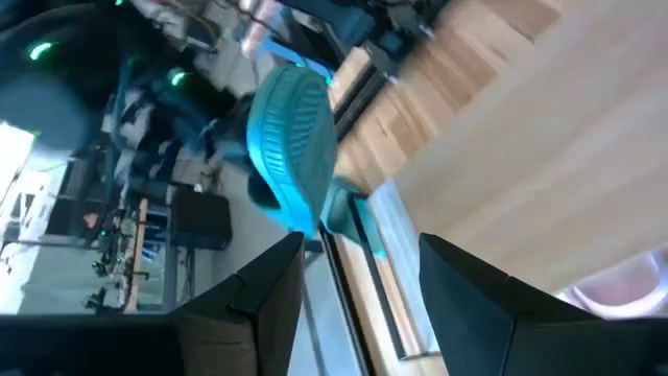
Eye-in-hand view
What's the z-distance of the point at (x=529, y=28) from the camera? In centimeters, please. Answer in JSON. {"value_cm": 46.9}
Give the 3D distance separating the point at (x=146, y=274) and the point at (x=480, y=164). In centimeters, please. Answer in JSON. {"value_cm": 355.7}
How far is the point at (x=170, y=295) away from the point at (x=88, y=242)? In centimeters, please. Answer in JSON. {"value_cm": 112.3}
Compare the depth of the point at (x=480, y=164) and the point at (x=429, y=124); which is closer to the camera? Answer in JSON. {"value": "point at (x=480, y=164)"}
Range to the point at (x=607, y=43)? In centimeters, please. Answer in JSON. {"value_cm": 26.2}
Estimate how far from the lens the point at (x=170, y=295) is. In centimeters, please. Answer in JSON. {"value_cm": 323.1}
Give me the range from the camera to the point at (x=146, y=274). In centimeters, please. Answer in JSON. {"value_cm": 319.3}
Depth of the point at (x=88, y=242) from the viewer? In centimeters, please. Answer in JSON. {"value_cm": 348.6}
